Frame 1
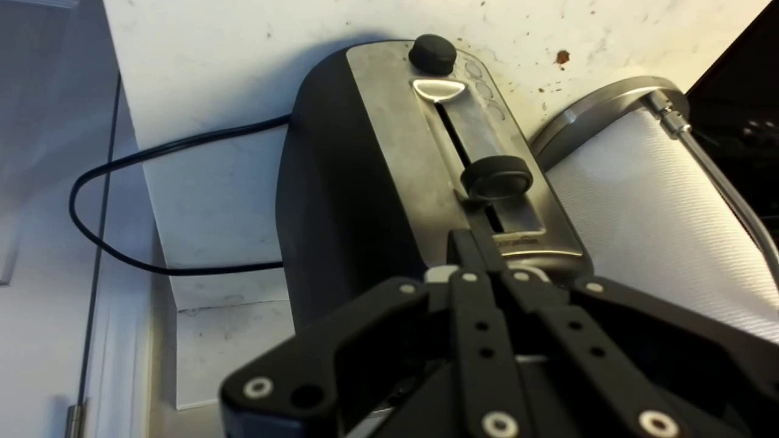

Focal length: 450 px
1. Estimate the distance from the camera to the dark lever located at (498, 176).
8.2 inches
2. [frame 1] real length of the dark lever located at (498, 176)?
1.3 inches
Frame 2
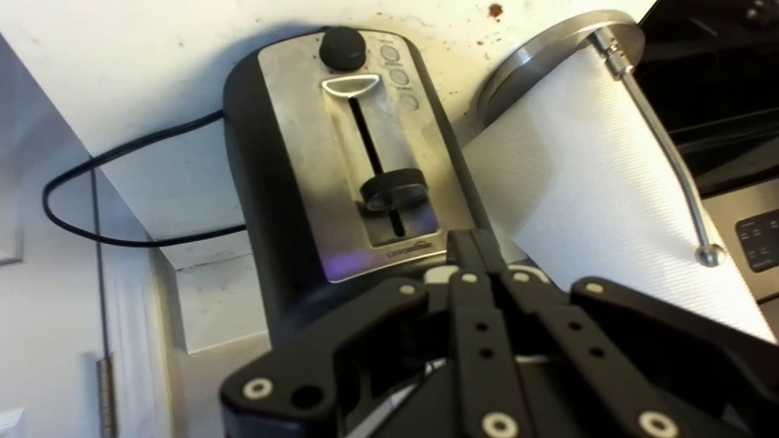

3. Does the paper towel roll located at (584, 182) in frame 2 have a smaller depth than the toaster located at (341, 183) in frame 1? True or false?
false
